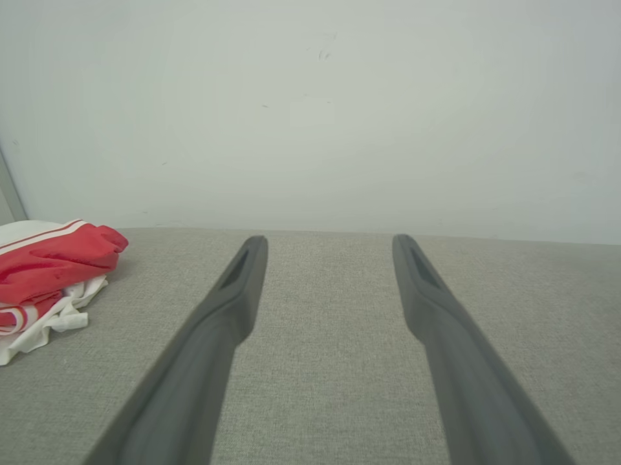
Prompt: I need to know which of the spot at (134,77) and the garment seen at (19,290) is farther from the camera.
Response: the spot at (134,77)

Prompt: i need the depth for the spot at (242,214)
I need it in mm.
Response: 697 millimetres

Prompt: What's the distance to the spot at (281,164) from the camera position (mm)?
Response: 638 millimetres

